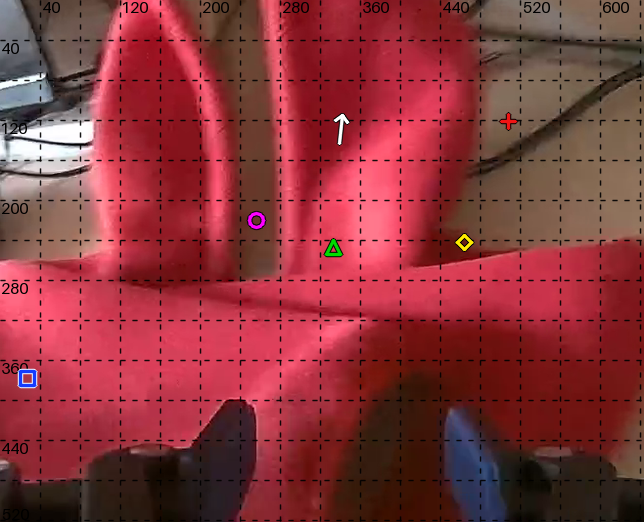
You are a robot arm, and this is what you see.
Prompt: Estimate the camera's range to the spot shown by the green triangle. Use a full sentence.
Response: The distance from the camera to the spot shown by the green triangle comes out to 304 mm.

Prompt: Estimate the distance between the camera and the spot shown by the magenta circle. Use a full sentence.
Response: Seen from the camera, the spot shown by the magenta circle lies at a depth of 331 mm.

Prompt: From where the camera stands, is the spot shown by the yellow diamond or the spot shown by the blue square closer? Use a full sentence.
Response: Measured from the camera, the closer of the spot shown by the yellow diamond and the spot shown by the blue square is the spot shown by the blue square.

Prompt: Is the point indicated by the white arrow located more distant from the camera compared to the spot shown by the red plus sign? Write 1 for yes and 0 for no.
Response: 0

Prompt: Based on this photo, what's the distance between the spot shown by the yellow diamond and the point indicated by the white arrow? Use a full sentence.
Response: The point indicated by the white arrow lies at a distance from the spot shown by the yellow diamond of about 74 mm.

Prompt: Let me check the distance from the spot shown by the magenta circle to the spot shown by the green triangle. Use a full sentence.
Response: distance from the spot shown by the magenta circle to the spot shown by the green triangle is roughly 46 mm

